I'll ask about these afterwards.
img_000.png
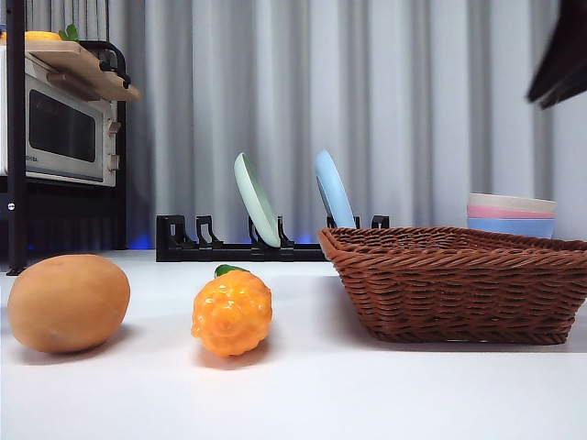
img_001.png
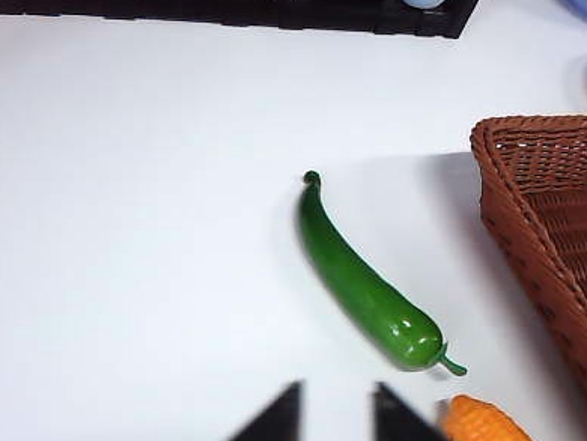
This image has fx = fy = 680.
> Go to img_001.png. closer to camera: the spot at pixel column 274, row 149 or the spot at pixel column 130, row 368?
the spot at pixel column 130, row 368
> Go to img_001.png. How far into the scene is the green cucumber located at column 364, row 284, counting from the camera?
0.403 m
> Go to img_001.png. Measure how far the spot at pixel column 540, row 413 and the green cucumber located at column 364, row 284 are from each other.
0.136 m
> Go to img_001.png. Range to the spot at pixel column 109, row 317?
0.373 m
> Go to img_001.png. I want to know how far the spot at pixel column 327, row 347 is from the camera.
0.398 m
